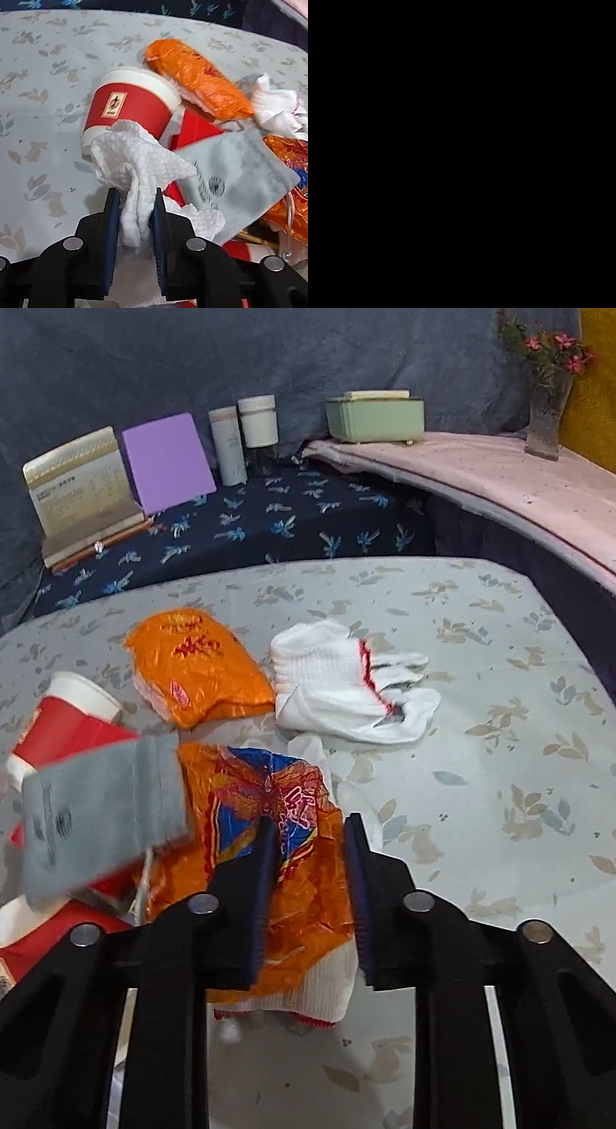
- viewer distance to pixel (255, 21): 72 cm
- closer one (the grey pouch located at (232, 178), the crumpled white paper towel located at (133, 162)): the crumpled white paper towel
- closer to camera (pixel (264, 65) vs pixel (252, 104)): pixel (252, 104)
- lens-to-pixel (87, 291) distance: 7 cm
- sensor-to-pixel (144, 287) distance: 11 cm
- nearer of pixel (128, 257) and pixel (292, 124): pixel (128, 257)
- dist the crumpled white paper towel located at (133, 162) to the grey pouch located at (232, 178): 9 cm
